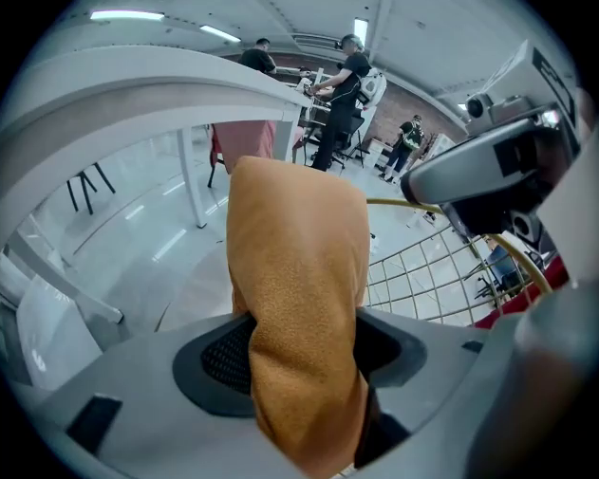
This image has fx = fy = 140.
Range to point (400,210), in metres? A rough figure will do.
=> Roughly 1.84 metres from the viewpoint.
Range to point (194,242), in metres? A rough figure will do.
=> Roughly 0.72 metres from the viewpoint.
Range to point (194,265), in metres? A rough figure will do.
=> Roughly 0.64 metres from the viewpoint.
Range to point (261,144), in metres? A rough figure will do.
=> Roughly 0.70 metres from the viewpoint.
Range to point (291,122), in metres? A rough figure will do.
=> Roughly 0.32 metres from the viewpoint.
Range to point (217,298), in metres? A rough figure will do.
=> Roughly 0.21 metres from the viewpoint.
